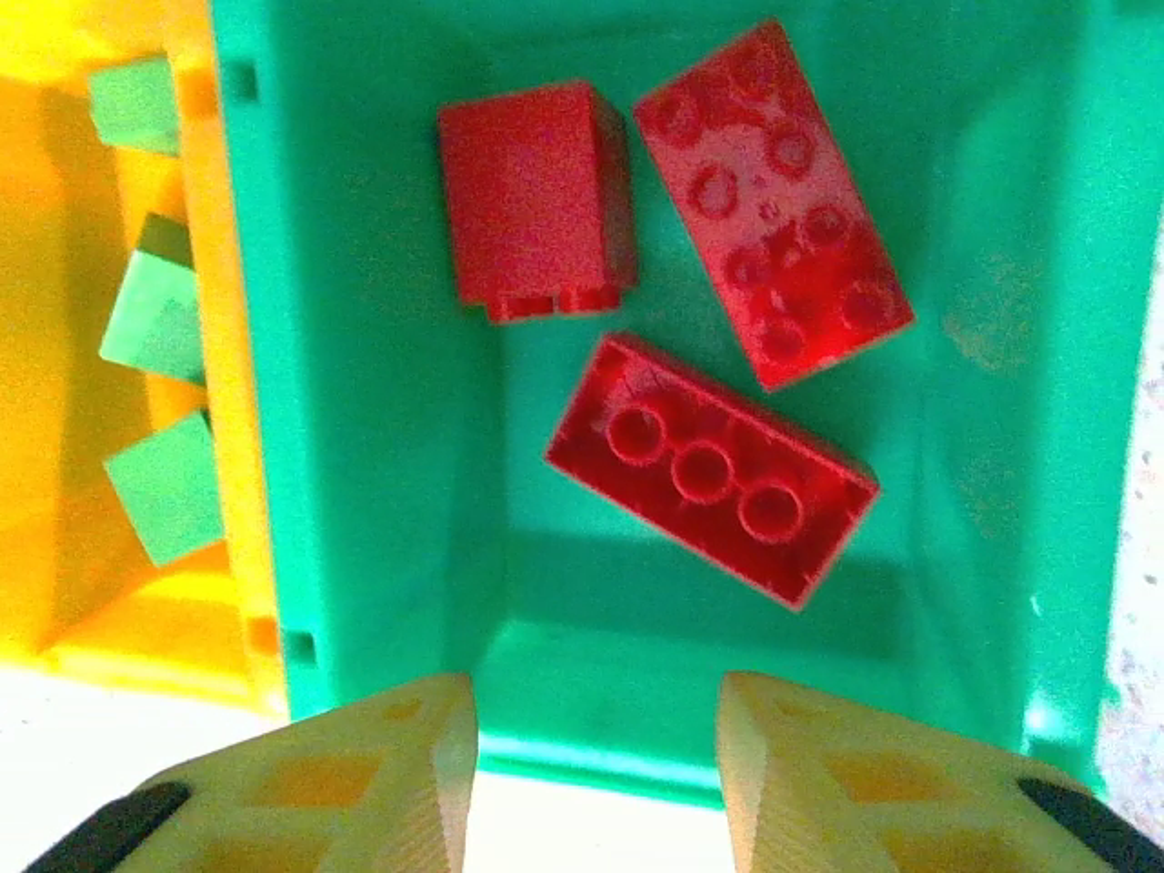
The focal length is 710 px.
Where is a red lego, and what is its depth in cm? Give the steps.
Position in the image: (535, 159)
Edge pixels: (527, 91), (553, 312)
Apparent span = √((553 − 527)² + (312 − 91)²) = 223 px
Actual span ≈ 4.2 cm
Depth = focal length × actual span ÷ apparent span = 710 × 4.2 ÷ 223 = 13.4 cm
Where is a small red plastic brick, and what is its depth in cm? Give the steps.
Position in the image: (701, 462)
Edge pixels: (576, 391), (842, 546)
Apparent span = √((842 − 576)² + (546 − 391)²) = 308 px
Actual span ≈ 6.3 cm
Depth = focal length × actual span ÷ apparent span = 710 × 6.3 ÷ 308 = 14.5 cm
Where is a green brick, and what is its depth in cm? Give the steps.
Position in the image: (164, 477)
Edge pixels: (153, 438), (206, 545)
Apparent span = √((206 − 153)² + (545 − 438)²) = 119 px
Actual span ≈ 3.0 cm
Depth = focal length × actual span ÷ apparent span = 710 × 3.0 ÷ 119 = 17.9 cm
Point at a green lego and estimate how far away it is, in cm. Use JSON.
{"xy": [135, 108], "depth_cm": 16.0}
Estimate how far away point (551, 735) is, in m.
0.154
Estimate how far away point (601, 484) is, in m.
0.155
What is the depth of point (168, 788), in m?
0.063
